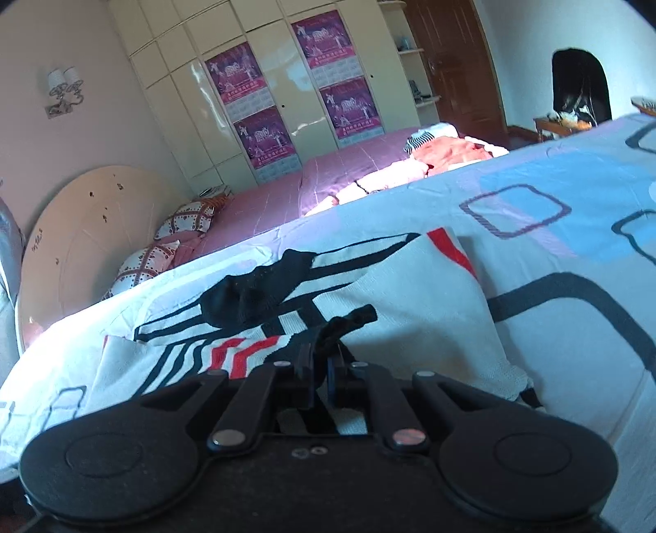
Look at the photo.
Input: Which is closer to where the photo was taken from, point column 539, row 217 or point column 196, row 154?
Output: point column 539, row 217
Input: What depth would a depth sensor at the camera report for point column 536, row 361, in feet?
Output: ~0.5 feet
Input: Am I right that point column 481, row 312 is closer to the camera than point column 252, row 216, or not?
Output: yes
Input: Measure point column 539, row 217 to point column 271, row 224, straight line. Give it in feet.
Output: ~3.9 feet
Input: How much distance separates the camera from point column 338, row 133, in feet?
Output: ~7.7 feet
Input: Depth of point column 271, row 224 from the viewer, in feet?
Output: ~4.4 feet
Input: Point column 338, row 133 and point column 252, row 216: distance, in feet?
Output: ~4.2 feet
